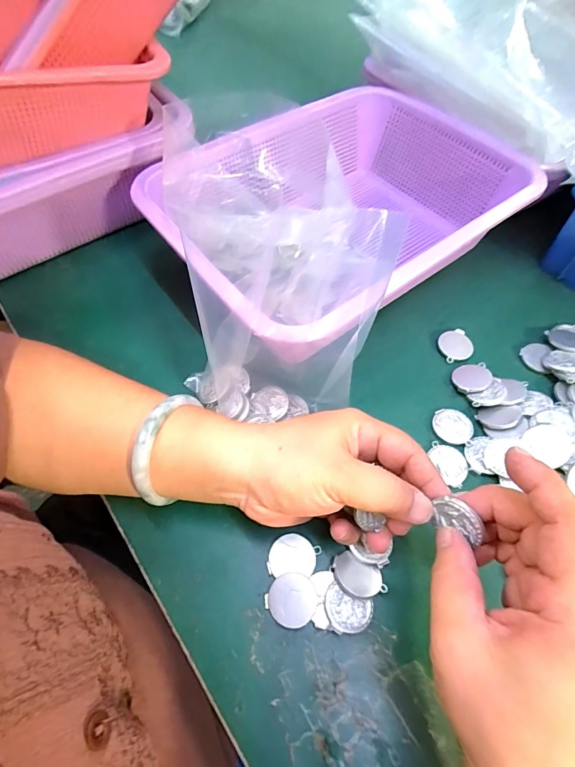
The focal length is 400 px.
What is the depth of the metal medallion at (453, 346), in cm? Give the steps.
Edges: (446, 331), (465, 360)
True span ~ 3.1 cm
Apparent span = sqrt((465 - 446)**2 + (360 - 331)**2) = 35 px
Distance = focal length * true span / apparent span = 400 * 3.1 / 35 = 35.4 cm
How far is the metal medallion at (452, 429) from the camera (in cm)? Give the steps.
Edges: (432, 426), (473, 426)
True span ~ 3.2 cm
Apparent span = 473 - 432 = 41 px
Distance = focal length * true span / apparent span = 400 * 3.2 / 41 = 31.2 cm
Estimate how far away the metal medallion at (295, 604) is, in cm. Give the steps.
Edges: (292, 572), (292, 629)
True span ~ 3.4 cm
Apparent span = 629 - 572 = 57 px
Distance = focal length * true span / apparent span = 400 * 3.4 / 57 = 23.9 cm
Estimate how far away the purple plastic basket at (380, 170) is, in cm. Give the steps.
Edges: (130, 193), (545, 175)
True span ~ 38.1 cm
Apparent span = sqrt((545 - 130)**2 + (193 - 175)**2) = 415 px
Distance = focal length * true span / apparent span = 400 * 38.1 / 415 = 36.7 cm
